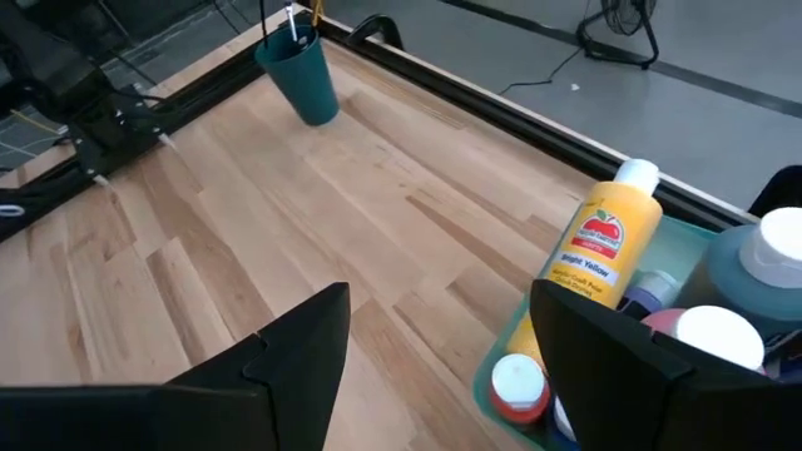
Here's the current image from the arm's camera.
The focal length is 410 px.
Prompt: Lateral shift needed to align the end effector with the dark teal cup?
a. left: 6 inches
b. right: 6 inches
Response: a. left: 6 inches

Prompt: Does the end effector need a leftward or rightward shift to align with the yellow bottle?
a. right
b. left
Response: a. right

Prompt: What's the forward offset of the yellow bottle from the fingertips along the tool axis?
a. 6 inches
b. 4 inches
Response: a. 6 inches

Prompt: The dark teal cup — how far ahead of the fingertips along the approach axis?
a. 10 inches
b. 16 inches
Response: b. 16 inches

Prompt: In the gripper's own frame, what's the up/down move from the current aim to the dark teal cup?
a. up: 3 inches
b. down: 3 inches
Response: a. up: 3 inches

